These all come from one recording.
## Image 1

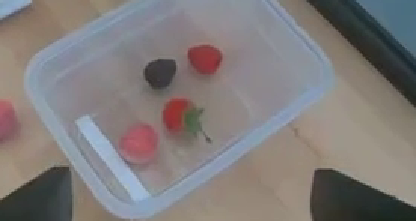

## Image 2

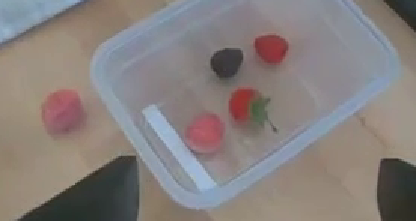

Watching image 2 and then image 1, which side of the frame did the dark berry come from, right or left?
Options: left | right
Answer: right
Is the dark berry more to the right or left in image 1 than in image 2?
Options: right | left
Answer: left
